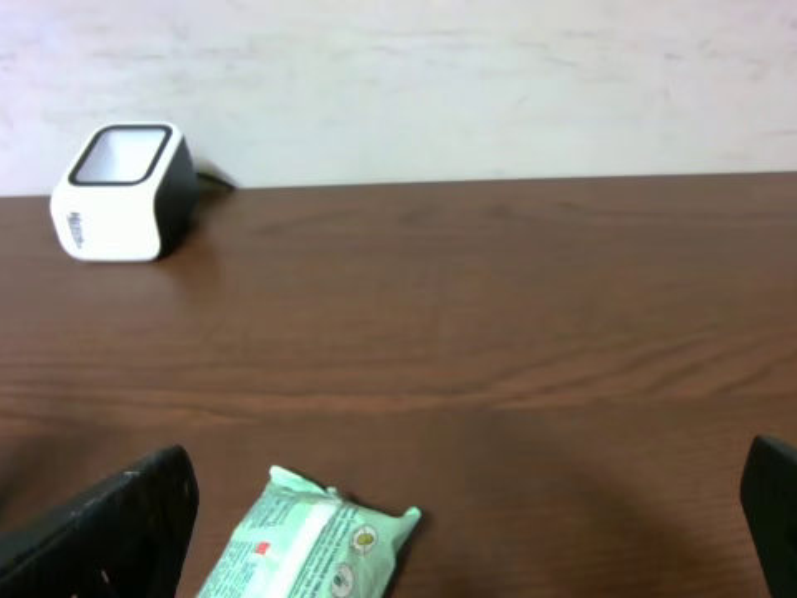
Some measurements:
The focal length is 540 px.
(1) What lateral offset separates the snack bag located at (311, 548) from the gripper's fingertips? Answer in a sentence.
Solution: Laterally, the snack bag located at (311, 548) lies away from the gripper tips by 2.4in to the left.
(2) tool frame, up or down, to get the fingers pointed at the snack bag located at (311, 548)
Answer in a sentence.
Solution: In the end effector's frame, pointing straight at the snack bag located at (311, 548) requires the gripper to move down.
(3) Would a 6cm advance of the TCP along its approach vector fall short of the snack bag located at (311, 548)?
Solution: yep
